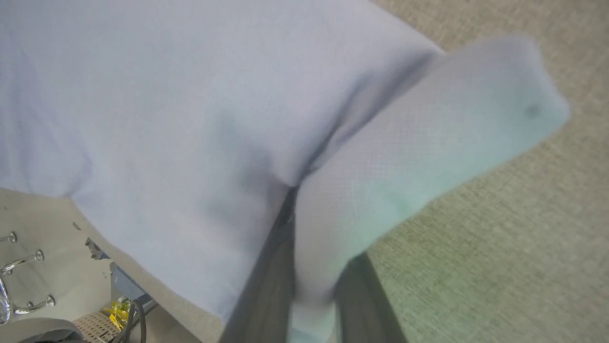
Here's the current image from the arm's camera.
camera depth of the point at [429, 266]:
8.3cm
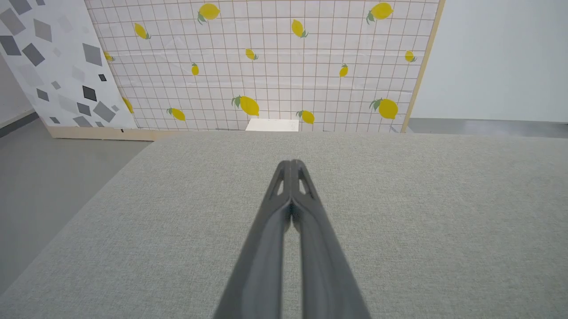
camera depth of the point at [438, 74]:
99.2cm
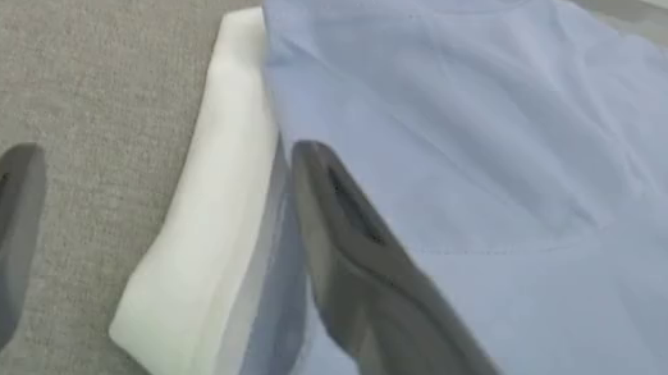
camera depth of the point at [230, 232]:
19.1cm
